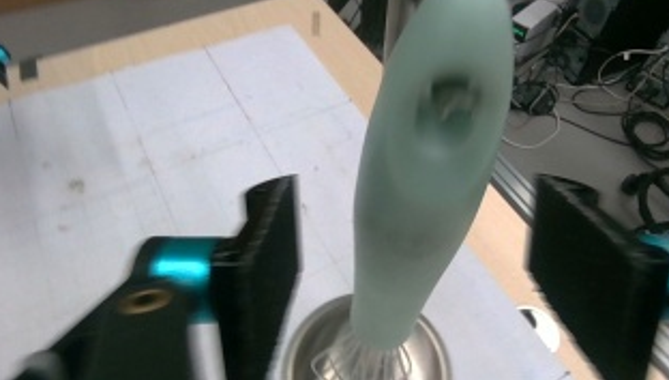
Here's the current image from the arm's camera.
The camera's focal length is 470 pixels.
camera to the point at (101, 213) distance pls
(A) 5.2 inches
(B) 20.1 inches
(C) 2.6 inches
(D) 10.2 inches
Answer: (B) 20.1 inches
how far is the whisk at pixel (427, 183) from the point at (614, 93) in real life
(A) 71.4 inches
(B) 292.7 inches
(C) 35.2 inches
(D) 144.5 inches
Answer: (A) 71.4 inches
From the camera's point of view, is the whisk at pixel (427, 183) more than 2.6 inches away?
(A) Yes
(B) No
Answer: (A) Yes
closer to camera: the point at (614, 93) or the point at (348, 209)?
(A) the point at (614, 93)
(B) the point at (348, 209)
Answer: (B) the point at (348, 209)
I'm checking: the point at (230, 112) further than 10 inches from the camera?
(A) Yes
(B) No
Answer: (A) Yes
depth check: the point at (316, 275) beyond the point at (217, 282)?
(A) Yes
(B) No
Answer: (A) Yes
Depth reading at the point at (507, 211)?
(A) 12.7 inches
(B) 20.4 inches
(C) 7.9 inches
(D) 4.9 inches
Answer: (B) 20.4 inches
